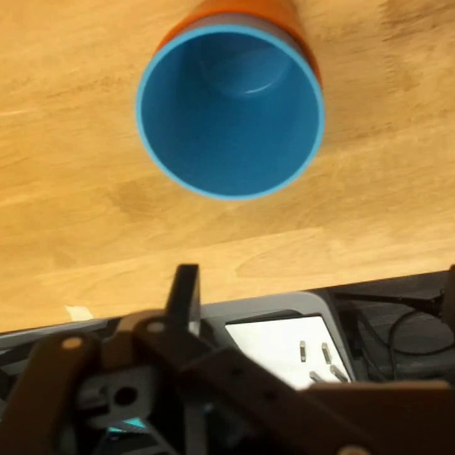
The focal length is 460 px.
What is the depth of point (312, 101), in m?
0.209
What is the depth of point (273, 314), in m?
0.879
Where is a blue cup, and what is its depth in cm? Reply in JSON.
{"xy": [231, 112], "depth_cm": 28.0}
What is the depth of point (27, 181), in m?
0.360
